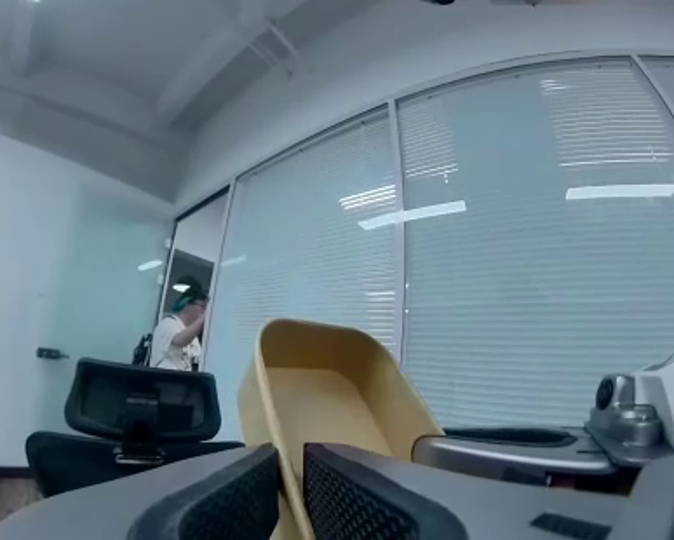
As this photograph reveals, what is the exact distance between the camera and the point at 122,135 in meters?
1.812

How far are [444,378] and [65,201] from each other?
100.66 inches

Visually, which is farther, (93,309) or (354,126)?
(93,309)

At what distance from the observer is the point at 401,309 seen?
833 millimetres

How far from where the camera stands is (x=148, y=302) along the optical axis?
1.810 meters

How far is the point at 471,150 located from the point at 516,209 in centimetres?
27.5

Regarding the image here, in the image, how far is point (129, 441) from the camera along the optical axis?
1.032 ft

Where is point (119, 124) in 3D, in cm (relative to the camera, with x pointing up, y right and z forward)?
(142.5, -188.1, 178.6)

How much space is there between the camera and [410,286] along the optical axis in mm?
852

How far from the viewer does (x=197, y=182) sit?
6.506ft

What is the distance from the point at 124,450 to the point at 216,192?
1.769 m

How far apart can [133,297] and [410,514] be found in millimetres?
2329

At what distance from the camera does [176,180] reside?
2240 mm

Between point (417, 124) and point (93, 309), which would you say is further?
point (93, 309)

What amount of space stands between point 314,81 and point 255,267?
1.247 metres

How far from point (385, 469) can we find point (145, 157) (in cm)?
283.2

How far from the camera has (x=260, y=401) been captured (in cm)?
10.3

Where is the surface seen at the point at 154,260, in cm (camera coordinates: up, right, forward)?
(12.7, -153.8, 191.3)

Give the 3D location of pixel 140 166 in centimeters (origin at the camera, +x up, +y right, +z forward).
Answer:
(101.1, -171.4, 193.2)

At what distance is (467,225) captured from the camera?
81.7cm

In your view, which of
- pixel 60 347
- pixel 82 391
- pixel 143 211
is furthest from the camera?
pixel 143 211

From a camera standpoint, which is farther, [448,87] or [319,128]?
[319,128]

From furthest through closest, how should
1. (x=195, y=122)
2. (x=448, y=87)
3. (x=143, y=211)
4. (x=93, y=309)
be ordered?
1. (x=195, y=122)
2. (x=143, y=211)
3. (x=93, y=309)
4. (x=448, y=87)
